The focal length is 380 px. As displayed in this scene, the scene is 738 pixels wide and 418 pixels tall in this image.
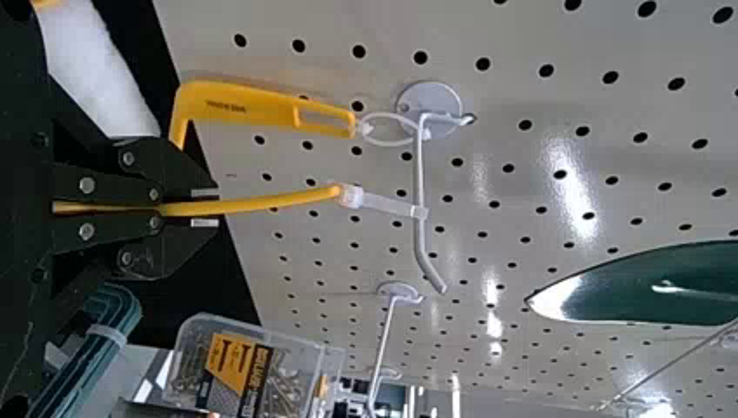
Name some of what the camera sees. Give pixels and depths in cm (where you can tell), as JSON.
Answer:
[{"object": "broader yellow handle", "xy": [253, 107], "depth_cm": 19.2}, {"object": "white roller", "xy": [94, 68]}, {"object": "white hook", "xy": [420, 183], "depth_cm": 16.3}, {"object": "thin yellow handle", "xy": [261, 202]}]

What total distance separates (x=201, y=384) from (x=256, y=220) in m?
0.122

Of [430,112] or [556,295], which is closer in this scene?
[556,295]

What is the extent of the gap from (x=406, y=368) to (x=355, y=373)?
65 millimetres

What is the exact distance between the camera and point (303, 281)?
329 mm

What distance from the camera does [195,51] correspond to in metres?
0.188

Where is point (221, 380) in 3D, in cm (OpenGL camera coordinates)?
(-10.5, -12.4, -26.7)

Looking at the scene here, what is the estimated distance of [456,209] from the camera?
0.244 m

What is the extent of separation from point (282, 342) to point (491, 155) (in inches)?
7.67

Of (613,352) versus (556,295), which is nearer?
(556,295)

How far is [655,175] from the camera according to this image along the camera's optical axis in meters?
0.206

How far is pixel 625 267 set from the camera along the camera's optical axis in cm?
12.0

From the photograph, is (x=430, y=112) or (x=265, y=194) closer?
(x=430, y=112)

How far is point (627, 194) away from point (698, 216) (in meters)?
0.048

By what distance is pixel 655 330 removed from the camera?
0.319 metres

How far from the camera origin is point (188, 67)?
0.195 m

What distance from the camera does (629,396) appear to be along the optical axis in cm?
43.2

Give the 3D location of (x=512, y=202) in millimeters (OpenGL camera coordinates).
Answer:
(89, 3, -234)
